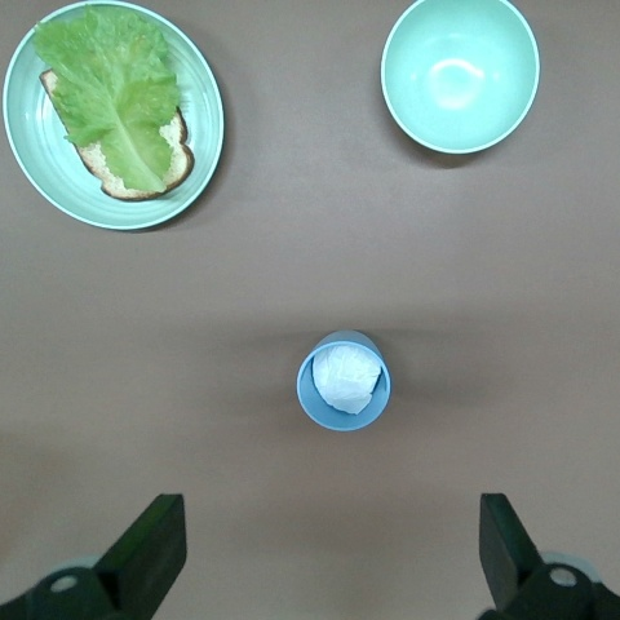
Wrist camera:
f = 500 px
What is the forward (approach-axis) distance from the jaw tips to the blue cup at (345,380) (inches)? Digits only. 11.9
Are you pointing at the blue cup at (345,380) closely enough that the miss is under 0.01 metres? nope
